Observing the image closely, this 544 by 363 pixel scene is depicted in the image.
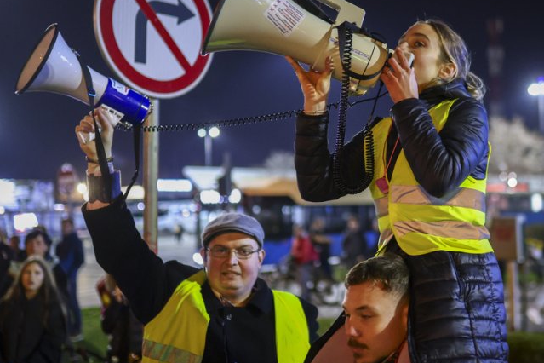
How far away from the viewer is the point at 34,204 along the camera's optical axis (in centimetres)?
2163

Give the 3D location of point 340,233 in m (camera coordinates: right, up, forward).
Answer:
(2.51, -1.90, 24.96)

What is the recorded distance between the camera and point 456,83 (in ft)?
6.86

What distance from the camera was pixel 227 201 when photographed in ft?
29.8

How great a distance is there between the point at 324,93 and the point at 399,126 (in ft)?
1.43

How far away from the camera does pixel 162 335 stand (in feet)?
8.77

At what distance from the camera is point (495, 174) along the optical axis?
53.1 m

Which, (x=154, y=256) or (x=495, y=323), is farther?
(x=154, y=256)

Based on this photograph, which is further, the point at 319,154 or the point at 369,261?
the point at 319,154

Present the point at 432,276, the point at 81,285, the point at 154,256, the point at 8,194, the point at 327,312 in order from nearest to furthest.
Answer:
the point at 432,276 < the point at 154,256 < the point at 327,312 < the point at 8,194 < the point at 81,285

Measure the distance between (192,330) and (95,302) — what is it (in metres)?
13.8

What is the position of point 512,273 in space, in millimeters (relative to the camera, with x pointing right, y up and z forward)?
(3452, -1316, 9649)

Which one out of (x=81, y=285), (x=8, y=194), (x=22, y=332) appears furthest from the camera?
(x=81, y=285)

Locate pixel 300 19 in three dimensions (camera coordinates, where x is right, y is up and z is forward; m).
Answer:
(0.08, 0.49, 2.03)

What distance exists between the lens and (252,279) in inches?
113

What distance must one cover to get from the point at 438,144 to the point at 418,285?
0.39m

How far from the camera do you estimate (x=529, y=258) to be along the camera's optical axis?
1629 cm

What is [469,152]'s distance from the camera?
6.10ft

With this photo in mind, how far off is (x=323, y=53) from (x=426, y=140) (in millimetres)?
458

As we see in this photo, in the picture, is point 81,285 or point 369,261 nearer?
point 369,261

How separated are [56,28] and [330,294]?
43.8 feet

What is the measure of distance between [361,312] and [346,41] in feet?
2.59

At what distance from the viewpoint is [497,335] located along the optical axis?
6.05 ft
